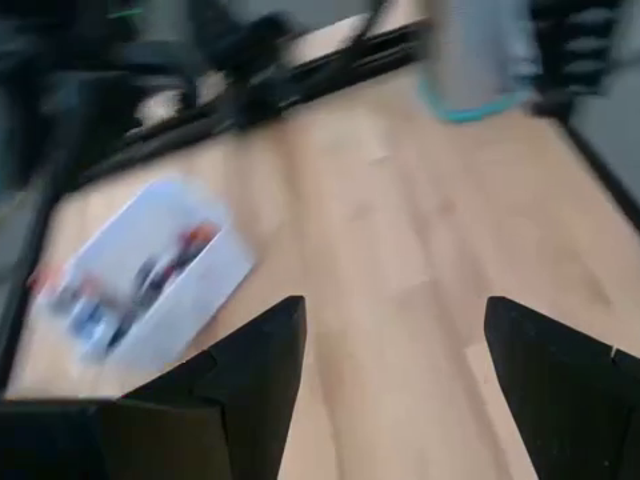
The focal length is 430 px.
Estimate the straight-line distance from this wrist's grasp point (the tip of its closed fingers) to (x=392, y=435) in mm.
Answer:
306

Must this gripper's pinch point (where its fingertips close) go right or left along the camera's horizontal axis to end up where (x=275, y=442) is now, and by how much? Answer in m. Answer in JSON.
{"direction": "left", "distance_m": 0.029}

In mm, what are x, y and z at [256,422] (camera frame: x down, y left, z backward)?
(30, 10, -73)

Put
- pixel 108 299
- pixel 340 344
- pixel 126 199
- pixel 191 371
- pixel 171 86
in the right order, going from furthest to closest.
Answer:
pixel 126 199 → pixel 108 299 → pixel 340 344 → pixel 171 86 → pixel 191 371

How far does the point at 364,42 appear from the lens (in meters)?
0.66

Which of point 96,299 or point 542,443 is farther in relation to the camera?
point 96,299

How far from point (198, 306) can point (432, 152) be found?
1.080 feet

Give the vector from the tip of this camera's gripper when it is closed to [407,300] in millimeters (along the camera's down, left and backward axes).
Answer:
(42, -70, -328)

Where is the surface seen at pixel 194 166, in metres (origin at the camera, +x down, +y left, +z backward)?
(-0.110, 0.186, -0.665)

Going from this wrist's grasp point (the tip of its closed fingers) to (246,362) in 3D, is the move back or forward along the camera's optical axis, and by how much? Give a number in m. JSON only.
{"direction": "back", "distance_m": 0.036}

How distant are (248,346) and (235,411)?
0.050 ft

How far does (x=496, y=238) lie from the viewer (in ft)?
1.45

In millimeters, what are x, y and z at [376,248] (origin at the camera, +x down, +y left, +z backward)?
(10, -64, -481)

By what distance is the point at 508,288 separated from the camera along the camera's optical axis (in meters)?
0.41

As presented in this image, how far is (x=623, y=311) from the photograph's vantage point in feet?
1.19

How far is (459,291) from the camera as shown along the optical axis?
0.42 m

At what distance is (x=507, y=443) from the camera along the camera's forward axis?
338mm

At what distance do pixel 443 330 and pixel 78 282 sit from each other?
391 mm

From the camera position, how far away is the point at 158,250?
1.856ft

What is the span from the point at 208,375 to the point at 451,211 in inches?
17.45

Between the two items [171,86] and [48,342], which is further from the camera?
[48,342]

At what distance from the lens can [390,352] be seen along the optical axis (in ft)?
1.35

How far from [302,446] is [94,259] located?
315mm

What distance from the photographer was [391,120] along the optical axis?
0.59 m

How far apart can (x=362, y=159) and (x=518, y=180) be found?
196 millimetres

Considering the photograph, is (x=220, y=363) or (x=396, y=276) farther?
(x=396, y=276)

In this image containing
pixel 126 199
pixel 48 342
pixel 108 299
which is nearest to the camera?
pixel 108 299
